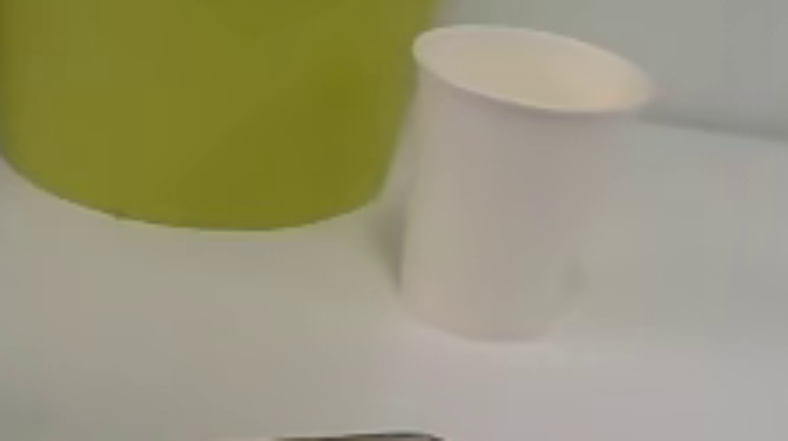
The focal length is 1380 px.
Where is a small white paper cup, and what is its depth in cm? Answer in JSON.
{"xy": [506, 155], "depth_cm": 39.5}
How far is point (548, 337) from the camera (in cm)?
44.3
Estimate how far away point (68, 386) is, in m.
0.39
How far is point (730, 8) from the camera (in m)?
0.60
